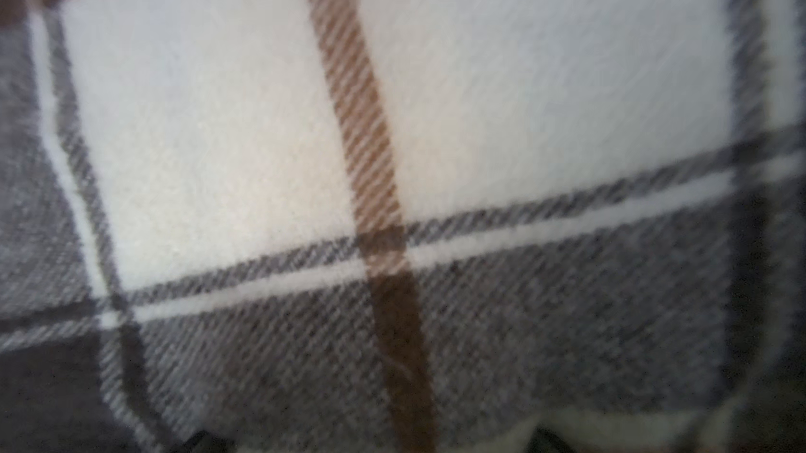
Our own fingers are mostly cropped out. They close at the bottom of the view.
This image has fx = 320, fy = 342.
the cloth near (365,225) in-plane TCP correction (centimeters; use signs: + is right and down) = [-0.3, -6.1]
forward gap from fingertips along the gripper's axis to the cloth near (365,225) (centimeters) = 1.1
